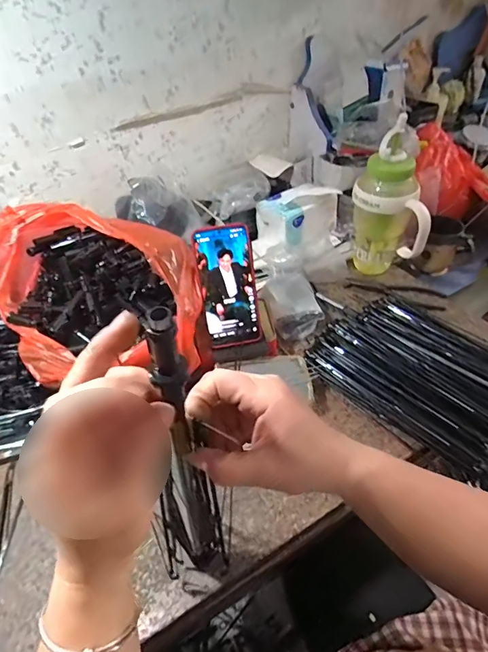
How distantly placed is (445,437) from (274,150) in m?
0.714

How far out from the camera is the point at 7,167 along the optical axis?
0.679m

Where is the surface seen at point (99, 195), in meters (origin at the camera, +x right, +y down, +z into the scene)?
(-0.280, -0.253, 0.783)

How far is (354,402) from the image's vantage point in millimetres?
565

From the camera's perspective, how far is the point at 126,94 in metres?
0.713

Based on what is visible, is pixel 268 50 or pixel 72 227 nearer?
pixel 72 227

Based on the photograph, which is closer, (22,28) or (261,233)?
(22,28)

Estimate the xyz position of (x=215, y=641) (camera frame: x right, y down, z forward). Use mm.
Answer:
(-71, 792, 1014)

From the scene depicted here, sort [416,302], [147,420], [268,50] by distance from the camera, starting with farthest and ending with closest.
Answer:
1. [268,50]
2. [416,302]
3. [147,420]

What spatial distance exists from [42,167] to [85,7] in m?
0.253

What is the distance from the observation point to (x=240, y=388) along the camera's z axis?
0.246m

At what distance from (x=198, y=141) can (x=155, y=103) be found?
0.119 meters

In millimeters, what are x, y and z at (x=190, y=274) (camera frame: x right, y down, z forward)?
(-73, -70, 552)

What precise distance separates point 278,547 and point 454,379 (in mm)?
327

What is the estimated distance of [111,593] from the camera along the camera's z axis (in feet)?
0.733

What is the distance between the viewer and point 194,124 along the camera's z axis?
81.1 centimetres

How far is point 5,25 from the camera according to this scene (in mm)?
570

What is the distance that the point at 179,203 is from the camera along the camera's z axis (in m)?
0.740

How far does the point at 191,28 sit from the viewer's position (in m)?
0.704

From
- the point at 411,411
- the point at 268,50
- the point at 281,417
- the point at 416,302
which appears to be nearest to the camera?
the point at 281,417

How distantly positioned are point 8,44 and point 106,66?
144mm

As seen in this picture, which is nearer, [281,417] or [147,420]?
[147,420]

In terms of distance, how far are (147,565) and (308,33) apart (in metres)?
0.987
